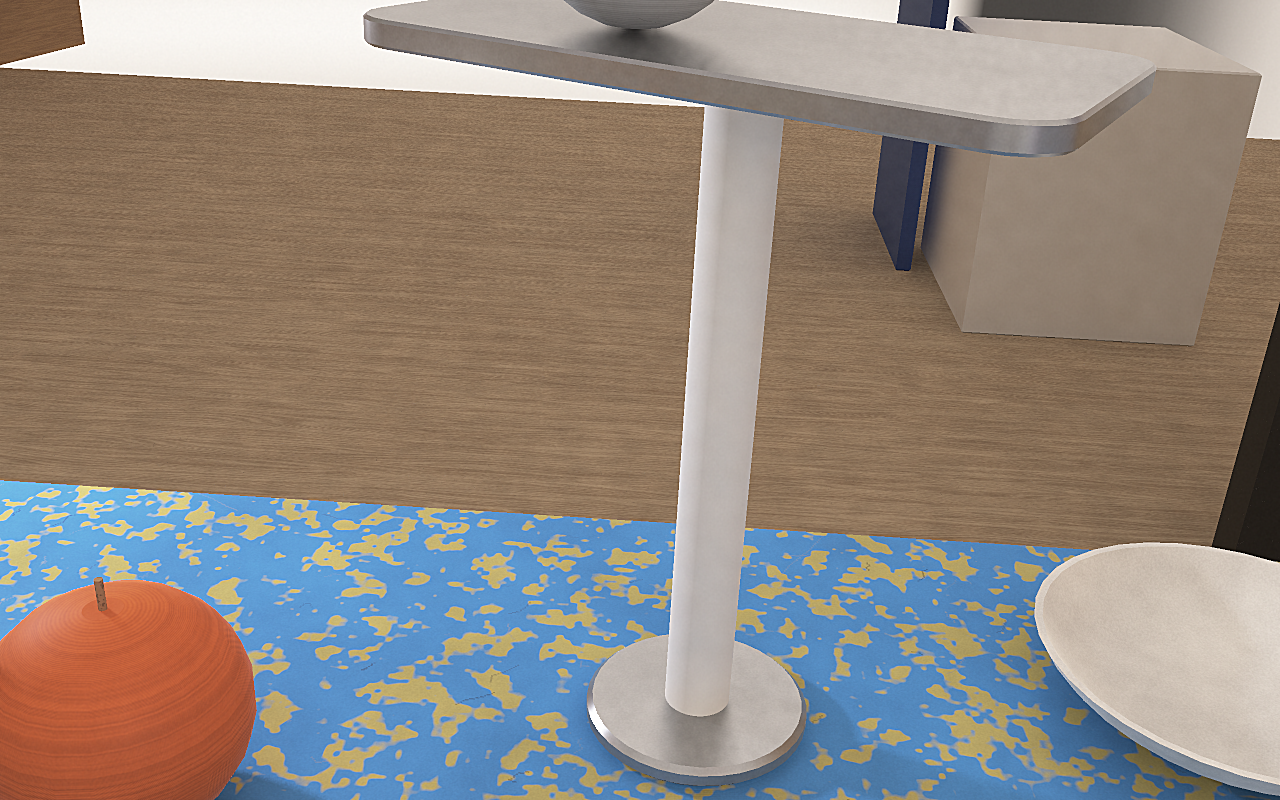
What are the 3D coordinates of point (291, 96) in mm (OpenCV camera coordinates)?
(-1248, -1087, 4535)

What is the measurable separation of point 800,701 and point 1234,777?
13.9 cm

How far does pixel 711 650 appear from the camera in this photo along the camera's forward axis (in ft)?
1.397

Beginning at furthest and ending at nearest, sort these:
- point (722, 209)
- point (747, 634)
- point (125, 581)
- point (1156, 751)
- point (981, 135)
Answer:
1. point (747, 634)
2. point (1156, 751)
3. point (125, 581)
4. point (722, 209)
5. point (981, 135)

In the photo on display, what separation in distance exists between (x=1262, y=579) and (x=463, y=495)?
1602 mm

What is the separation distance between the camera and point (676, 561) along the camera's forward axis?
419mm

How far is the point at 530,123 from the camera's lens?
4.330 m

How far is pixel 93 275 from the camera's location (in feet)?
9.270

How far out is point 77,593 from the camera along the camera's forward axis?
1.238ft

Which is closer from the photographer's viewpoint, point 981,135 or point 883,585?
point 981,135

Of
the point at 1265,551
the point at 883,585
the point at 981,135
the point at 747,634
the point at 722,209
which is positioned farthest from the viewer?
the point at 1265,551

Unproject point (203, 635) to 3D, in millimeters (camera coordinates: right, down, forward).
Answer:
(-129, 69, 374)

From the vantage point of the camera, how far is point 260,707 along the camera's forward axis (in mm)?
443

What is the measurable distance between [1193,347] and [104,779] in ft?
9.032

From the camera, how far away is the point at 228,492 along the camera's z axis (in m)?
1.992

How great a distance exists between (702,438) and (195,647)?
162mm

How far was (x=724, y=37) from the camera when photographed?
34.5 centimetres

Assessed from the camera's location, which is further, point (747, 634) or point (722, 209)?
point (747, 634)

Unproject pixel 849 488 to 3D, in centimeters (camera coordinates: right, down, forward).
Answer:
(34.7, 14.7, 209.7)

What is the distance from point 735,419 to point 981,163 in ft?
7.964

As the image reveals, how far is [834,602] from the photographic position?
0.518m

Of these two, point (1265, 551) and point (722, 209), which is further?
point (1265, 551)

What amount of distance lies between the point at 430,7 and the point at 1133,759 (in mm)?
341
